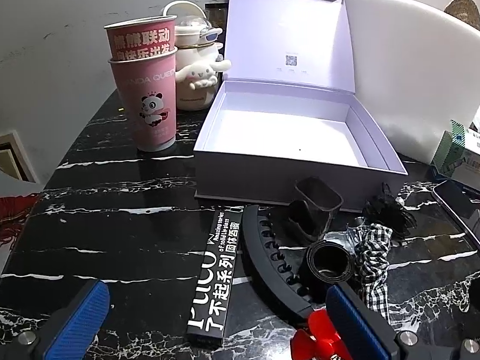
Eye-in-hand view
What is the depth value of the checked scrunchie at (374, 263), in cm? Relative to the camera, the checked scrunchie at (374, 263) sits at a depth of 16.5 cm.
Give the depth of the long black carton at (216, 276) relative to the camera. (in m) Measured from the camera, the long black carton at (216, 276) is 0.193 m away.
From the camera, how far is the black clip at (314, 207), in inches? The camera is separated from the black clip at (314, 207) by 8.3 in.
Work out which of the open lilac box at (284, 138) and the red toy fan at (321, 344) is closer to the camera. From the camera's viewpoint, the closer of the open lilac box at (284, 138) and the red toy fan at (321, 344) is the red toy fan.
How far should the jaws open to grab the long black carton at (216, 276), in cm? The real width of the long black carton at (216, 276) is roughly 2.5 cm.
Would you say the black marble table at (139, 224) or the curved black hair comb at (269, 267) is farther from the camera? When the black marble table at (139, 224) and the curved black hair comb at (269, 267) are compared by camera distance, the farther is the black marble table.
